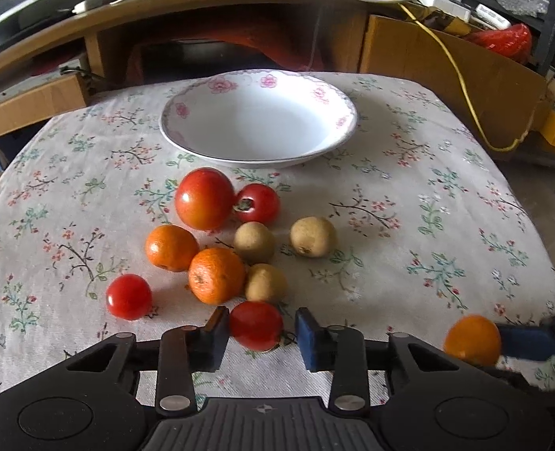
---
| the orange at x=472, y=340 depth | 109 mm |
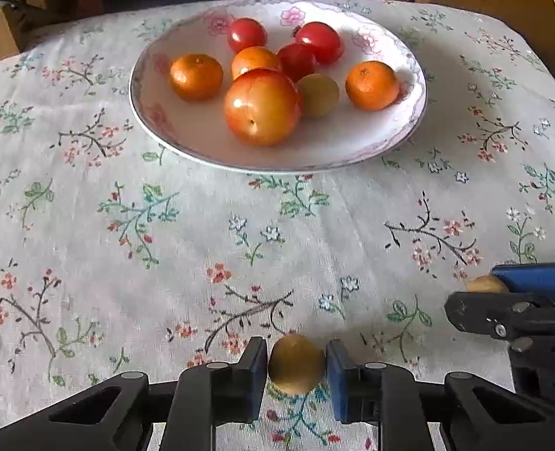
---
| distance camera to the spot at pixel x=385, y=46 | 254 mm |
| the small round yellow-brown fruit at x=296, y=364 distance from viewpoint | 140 mm |
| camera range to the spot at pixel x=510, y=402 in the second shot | 73 mm |
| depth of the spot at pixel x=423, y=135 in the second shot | 244 mm |
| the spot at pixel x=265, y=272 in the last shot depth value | 193 mm |
